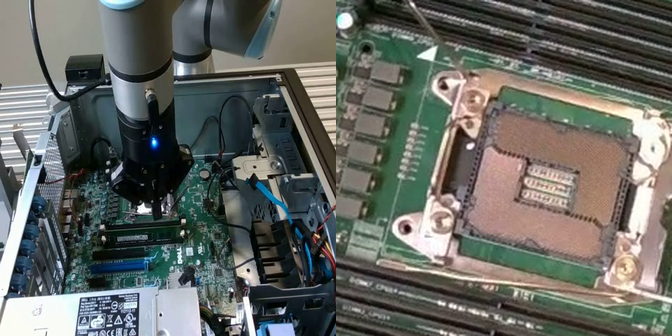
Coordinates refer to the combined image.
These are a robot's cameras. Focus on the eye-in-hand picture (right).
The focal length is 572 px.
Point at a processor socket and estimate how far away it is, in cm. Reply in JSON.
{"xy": [539, 183], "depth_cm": 21.6}
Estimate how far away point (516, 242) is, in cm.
21.3
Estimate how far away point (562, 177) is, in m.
0.217
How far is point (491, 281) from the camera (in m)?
0.196
